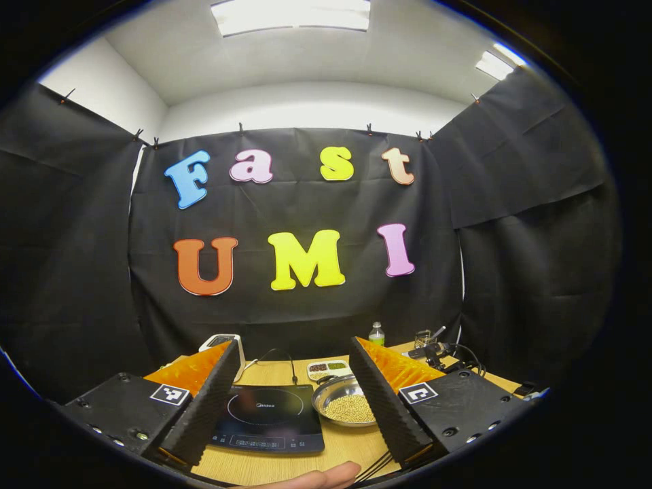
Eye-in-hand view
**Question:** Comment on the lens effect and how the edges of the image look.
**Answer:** The wide fisheye lens curves the scene and leaves the corners dark.

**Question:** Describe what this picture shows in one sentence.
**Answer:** A fisheye view past two gripper jaws shows a table with a black induction cooktop, a metal pan of small yellowish pieces, a bottle and other items, in front of black curtains with colourful letters spelling "Fast UMI".

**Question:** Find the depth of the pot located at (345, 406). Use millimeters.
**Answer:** approx. 402 millimetres

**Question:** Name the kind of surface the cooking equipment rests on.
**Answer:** It rests on a light wood-coloured tabletop.

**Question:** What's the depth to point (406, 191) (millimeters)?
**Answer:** approx. 1107 millimetres

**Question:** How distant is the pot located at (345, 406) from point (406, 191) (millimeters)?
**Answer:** approx. 1125 millimetres

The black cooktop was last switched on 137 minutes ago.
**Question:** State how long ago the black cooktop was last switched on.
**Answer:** 137 minutes ago

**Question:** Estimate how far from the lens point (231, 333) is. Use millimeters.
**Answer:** approx. 819 millimetres

